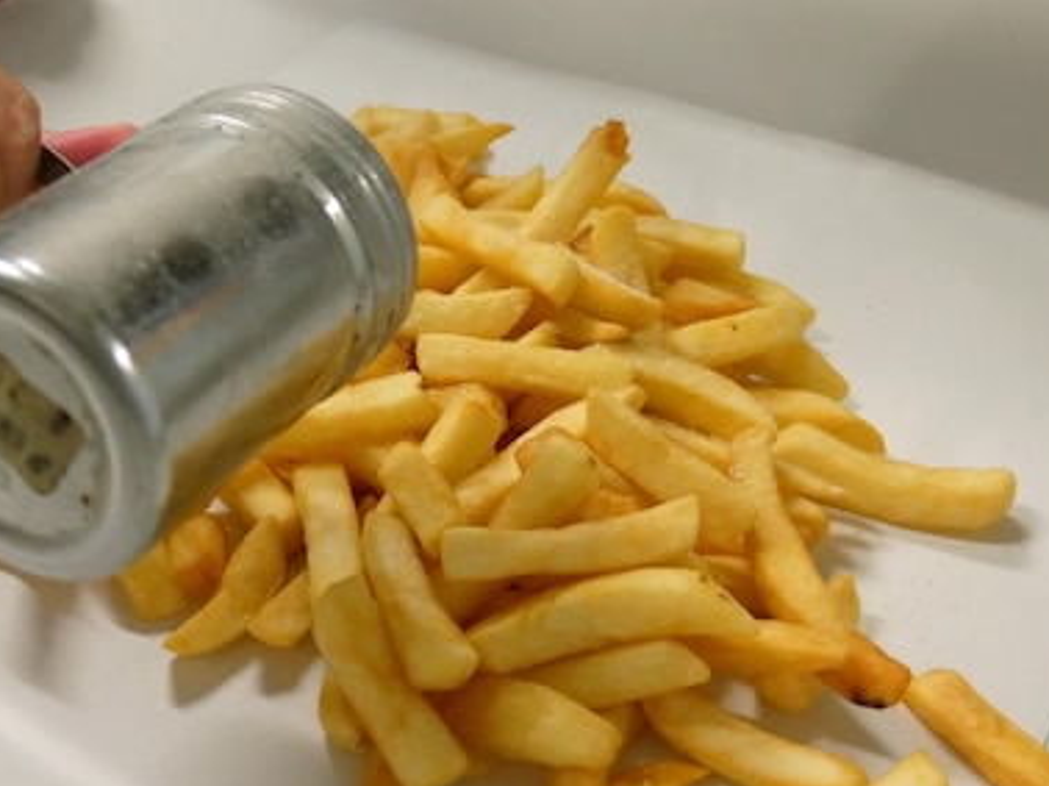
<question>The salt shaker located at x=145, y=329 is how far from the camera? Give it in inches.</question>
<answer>about 20 in</answer>
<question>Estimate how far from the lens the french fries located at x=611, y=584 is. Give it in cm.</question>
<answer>about 63 cm</answer>
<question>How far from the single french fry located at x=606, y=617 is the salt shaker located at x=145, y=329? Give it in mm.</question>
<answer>about 185 mm</answer>
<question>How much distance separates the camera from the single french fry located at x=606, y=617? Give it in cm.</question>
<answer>about 63 cm</answer>
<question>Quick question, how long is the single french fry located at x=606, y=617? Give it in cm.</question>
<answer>about 7 cm</answer>
